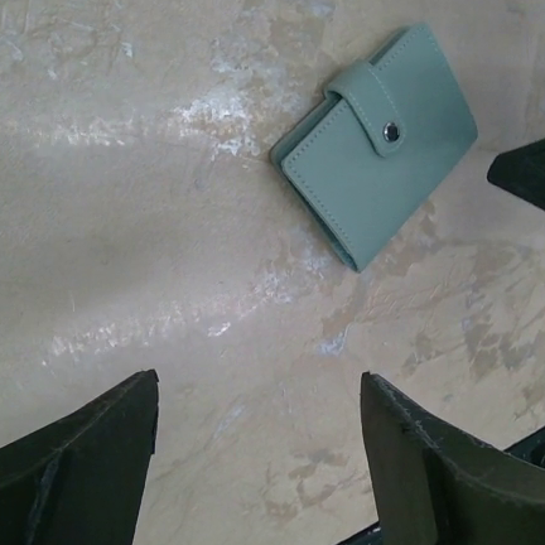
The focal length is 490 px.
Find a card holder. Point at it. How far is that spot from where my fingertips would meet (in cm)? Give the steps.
Where the fingertips would meet: at (257, 381), depth ≈ 14.8 cm
Card holder: at (377, 143), depth ≈ 23.2 cm
Forward = object depth - fingertip depth = 23.2 - 14.8 = 8.4 cm
Right of the fingertips ≈ 5.2 cm
Down from the fingertips ≈ -9.9 cm
Distance = sqrt(forward^2 + right^2 + down^2) = sqrt(8.4^2 + 5.2^2 + (-9.9)^2) = 14.0 cm
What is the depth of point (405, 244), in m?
0.29
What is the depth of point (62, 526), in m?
0.08
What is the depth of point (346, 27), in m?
0.23
